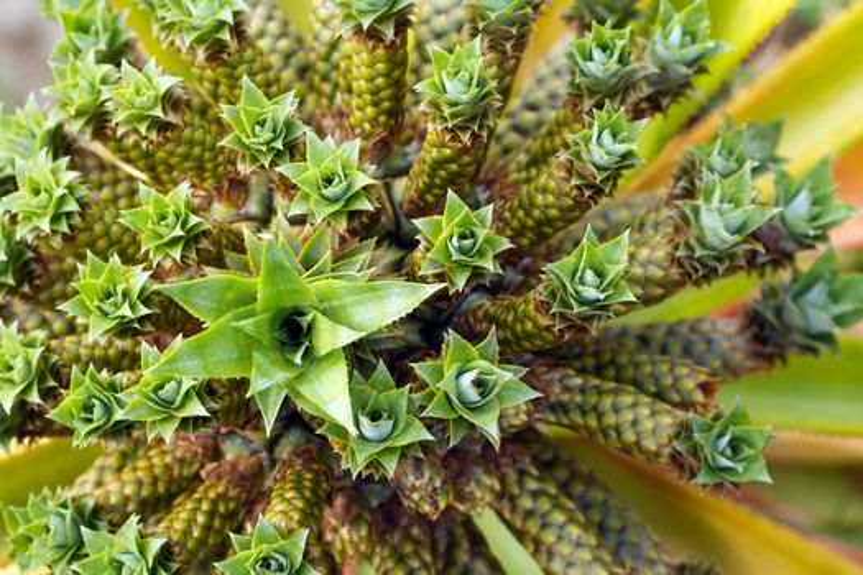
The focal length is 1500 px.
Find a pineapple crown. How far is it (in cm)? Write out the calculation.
Location: (286, 331)
Edge pixels: (152, 370), (438, 288)
Apparent size = sqrt((438 - 152)^2 + (370 - 288)^2) = 298 px
True size: about 12.2 cm
Depth = focal length * true size / apparent size = 1500 * 12.2 / 298 = 61.4 cm
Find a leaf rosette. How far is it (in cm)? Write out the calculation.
Location: (470, 386)
Edge pixels: (415, 363), (518, 404)
Apparent size = sqrt((518 - 415)^2 + (404 - 363)^2) = 111 px
True size: about 4.9 cm
Depth = focal length * true size / apparent size = 1500 * 4.9 / 111 = 66.2 cm
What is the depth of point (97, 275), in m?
0.697
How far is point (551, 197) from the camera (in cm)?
71.5
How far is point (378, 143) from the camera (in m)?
0.767
